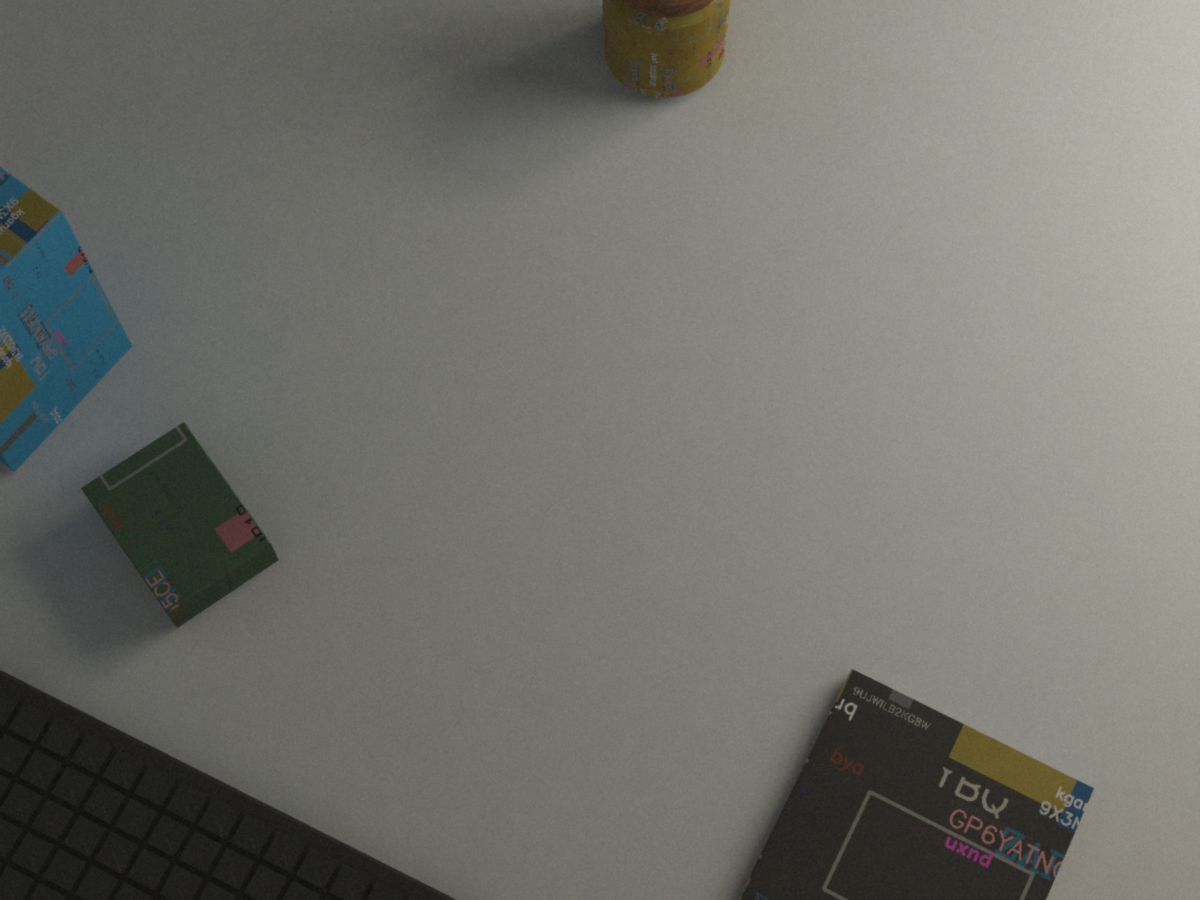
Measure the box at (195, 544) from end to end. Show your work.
Real size: about 9.2 cm
Opposite edges: (134, 454), (228, 593)
Size in the image = sqrt((228 - 134)^2 + (593 - 454)^2) = 168 px
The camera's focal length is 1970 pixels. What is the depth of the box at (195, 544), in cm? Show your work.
Distance from the camera = focal length * real size / size in the image = 1970 * 9.2 / 168 = 107.9 cm
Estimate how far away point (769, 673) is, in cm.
104.8
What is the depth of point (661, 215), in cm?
115.2
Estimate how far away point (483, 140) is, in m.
1.17
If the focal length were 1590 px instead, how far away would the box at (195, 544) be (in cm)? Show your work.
Distance from the camera = focal length * real size / size in the image = 1590 * 9.2 / 168 = 87.1 cm
